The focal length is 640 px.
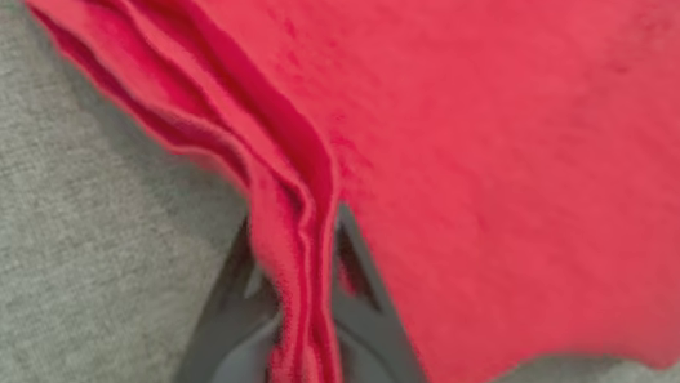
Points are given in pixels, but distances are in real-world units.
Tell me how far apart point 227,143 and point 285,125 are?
11mm

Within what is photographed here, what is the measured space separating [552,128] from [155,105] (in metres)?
0.08

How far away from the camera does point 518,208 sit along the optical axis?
0.413 feet

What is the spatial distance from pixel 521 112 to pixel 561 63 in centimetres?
1.8

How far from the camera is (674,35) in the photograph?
0.15 meters

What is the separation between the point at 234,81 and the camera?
0.374 ft

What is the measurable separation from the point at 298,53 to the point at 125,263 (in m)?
0.05

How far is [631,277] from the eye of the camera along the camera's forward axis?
12.4cm

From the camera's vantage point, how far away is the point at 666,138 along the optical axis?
0.14 meters

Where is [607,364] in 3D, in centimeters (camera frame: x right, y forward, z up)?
(5.3, 12.9, -3.4)

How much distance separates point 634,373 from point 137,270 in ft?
0.33

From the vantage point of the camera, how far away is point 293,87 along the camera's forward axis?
0.401 ft

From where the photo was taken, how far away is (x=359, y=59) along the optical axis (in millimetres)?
131

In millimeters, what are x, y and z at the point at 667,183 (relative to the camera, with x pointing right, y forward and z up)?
(66, 133, 2)

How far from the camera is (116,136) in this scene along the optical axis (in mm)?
113

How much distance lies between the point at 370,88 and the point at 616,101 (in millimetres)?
54

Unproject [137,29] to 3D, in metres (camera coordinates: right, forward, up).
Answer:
(-0.037, 0.114, 0.030)

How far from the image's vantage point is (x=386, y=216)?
117 millimetres
